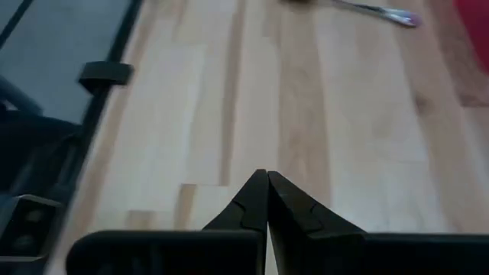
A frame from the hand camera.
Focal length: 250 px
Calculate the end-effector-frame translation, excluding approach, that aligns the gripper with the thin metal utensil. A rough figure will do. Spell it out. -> Right: eighteen centimetres, up: nine centimetres.
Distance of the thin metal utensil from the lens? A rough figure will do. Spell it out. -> Twenty-nine centimetres.
